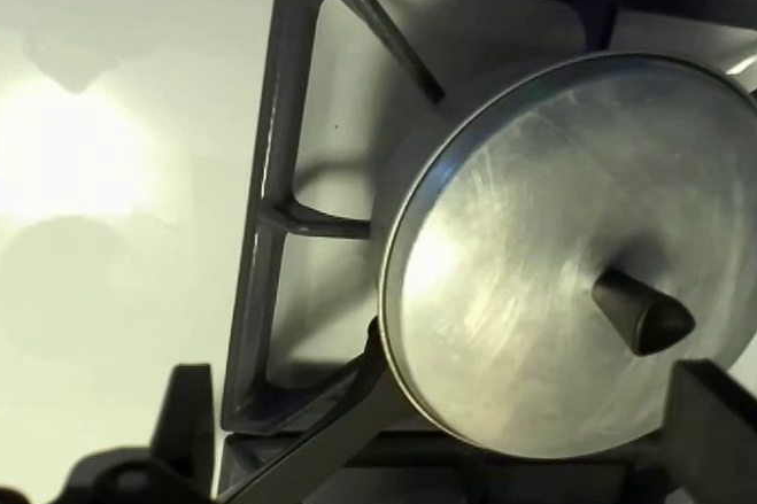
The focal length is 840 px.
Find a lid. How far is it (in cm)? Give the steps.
Pixel: (588, 238)
Edges: (411, 400), (755, 104)
Size in the image = √((755 - 411)² + (400 - 104)²) = 454 px
True size ≈ 15.8 cm
Depth = focal length · true size / size in the image = 840 · 15.8 / 454 = 29.2 cm
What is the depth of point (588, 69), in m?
0.275
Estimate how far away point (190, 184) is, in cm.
35.6
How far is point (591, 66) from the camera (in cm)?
27.6
